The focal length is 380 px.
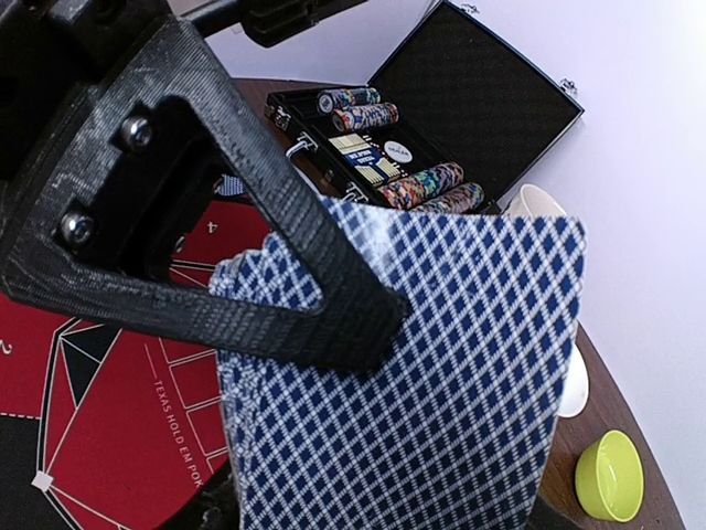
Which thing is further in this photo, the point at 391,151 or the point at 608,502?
the point at 391,151

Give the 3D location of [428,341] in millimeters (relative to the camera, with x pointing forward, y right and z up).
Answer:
(61, 12, -13)

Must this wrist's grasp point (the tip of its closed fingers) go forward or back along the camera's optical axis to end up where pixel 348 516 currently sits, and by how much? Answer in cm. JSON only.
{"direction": "back", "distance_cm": 3.2}

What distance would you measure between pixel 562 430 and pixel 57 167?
19.60 inches

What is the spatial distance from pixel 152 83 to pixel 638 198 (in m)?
0.583

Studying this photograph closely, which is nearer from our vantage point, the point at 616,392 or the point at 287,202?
the point at 287,202

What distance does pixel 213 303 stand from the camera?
6.2cm

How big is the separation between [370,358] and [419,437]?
1.7cm

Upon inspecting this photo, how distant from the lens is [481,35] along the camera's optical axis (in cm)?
49.7

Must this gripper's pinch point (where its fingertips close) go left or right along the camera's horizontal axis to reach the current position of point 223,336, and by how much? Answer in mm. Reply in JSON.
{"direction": "left", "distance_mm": 25}

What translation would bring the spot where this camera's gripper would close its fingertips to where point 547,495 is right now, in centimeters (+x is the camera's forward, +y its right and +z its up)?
(22.3, 20.4, -19.7)

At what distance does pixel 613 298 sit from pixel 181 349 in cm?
57.5

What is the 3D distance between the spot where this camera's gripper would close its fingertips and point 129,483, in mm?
206

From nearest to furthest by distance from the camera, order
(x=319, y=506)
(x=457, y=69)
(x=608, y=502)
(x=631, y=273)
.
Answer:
(x=319, y=506), (x=608, y=502), (x=631, y=273), (x=457, y=69)

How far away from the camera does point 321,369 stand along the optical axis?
0.064 meters

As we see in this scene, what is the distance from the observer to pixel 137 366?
239 millimetres

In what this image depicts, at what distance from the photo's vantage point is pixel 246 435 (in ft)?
0.200

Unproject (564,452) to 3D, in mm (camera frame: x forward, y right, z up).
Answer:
(359, 245, -226)

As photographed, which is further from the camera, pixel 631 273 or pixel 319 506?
pixel 631 273

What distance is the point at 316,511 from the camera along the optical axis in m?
0.060

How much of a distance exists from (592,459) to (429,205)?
352 millimetres

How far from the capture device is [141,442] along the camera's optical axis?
20.9cm

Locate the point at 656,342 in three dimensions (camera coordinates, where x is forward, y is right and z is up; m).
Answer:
(0.430, 0.450, -0.121)

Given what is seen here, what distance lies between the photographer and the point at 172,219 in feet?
0.289

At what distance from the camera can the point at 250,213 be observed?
36.9cm

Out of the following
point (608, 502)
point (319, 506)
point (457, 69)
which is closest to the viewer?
point (319, 506)
